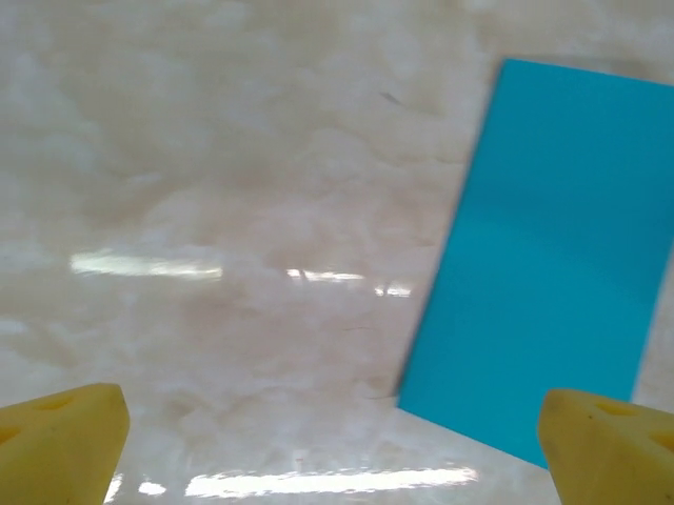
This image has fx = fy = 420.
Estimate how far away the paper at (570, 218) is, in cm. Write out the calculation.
Actual span ≈ 21.9 cm
Edge pixels: (496, 448), (616, 77)
Apparent span = √((616 − 496)² + (448 − 77)²) = 390 px
Distance from the camera = focal length × actual span / apparent span = 420 × 21.9 / 390 = 23.6 cm
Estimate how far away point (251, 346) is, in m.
0.20
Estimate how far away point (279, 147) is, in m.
0.20
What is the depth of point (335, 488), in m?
0.21
